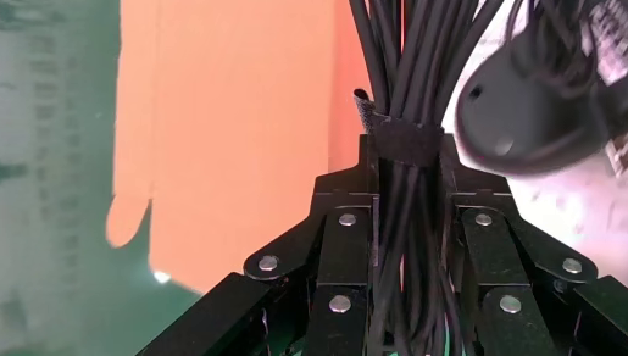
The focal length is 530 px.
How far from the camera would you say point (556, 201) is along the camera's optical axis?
231 mm

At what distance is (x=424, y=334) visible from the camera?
15.3cm

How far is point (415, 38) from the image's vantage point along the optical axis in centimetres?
13.7

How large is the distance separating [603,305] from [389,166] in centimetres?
7.0

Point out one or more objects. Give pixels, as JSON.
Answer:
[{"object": "data cable", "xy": [416, 1]}]

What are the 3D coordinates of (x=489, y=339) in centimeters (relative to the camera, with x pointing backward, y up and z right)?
(-8.7, -2.7, 2.9)

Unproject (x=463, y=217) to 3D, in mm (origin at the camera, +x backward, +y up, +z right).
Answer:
(-120, -9, 35)

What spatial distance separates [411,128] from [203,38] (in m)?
0.25

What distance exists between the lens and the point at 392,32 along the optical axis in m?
0.14

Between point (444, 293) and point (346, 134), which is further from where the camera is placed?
point (346, 134)

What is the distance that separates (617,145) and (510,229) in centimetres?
12.2

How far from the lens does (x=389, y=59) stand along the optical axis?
0.14 metres

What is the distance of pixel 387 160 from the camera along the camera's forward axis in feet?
0.49

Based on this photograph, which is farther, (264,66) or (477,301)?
(264,66)

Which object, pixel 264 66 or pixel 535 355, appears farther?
pixel 264 66

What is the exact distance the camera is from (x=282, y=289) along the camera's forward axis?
10.7 centimetres

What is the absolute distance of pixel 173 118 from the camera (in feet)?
1.25

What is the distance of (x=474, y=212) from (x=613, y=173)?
0.12 m
